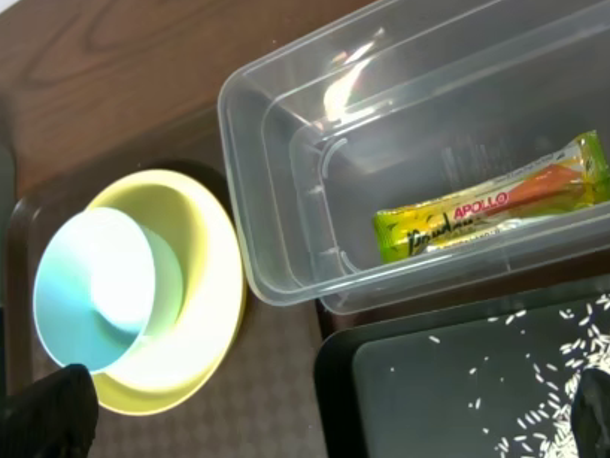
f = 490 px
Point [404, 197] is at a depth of 317 mm.
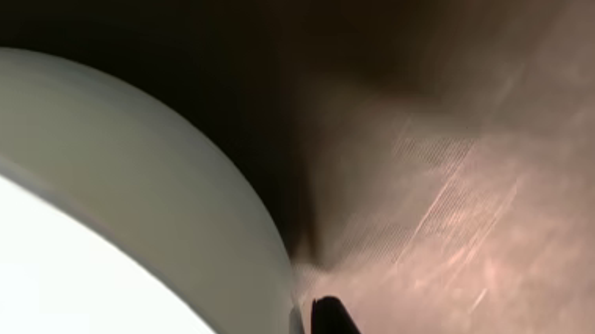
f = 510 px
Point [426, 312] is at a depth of 111 mm.
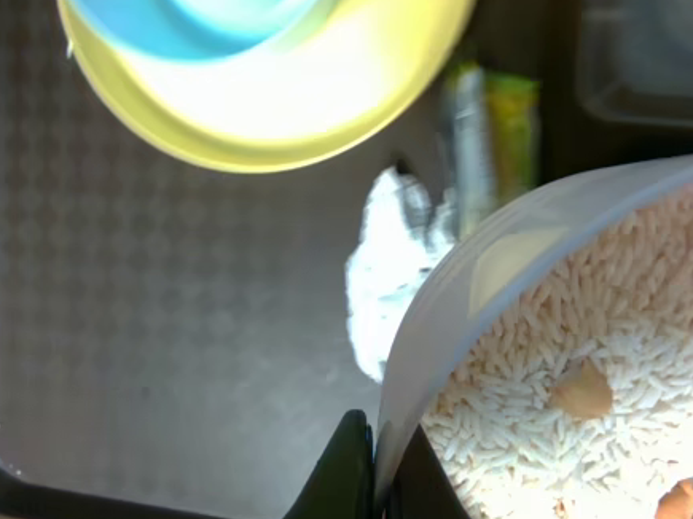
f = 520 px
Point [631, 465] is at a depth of 133 mm.
